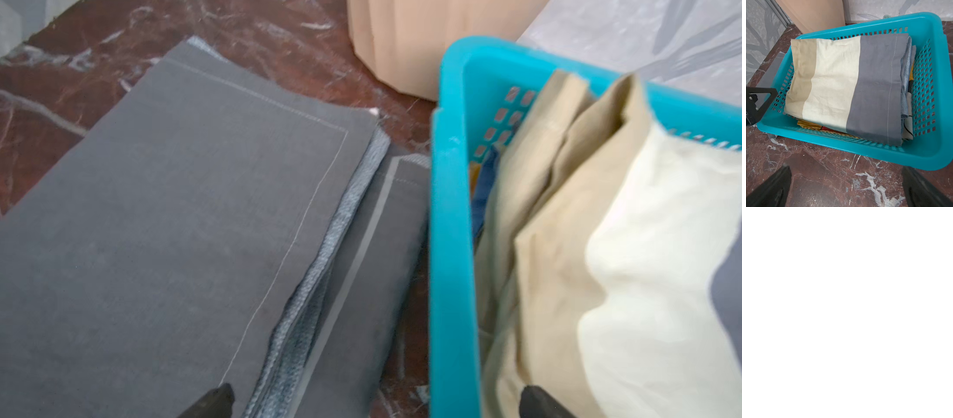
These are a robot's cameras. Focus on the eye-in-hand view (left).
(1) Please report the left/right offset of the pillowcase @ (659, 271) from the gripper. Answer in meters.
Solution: Right: 0.160 m
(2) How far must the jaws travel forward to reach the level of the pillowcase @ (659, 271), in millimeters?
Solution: Roughly 75 mm
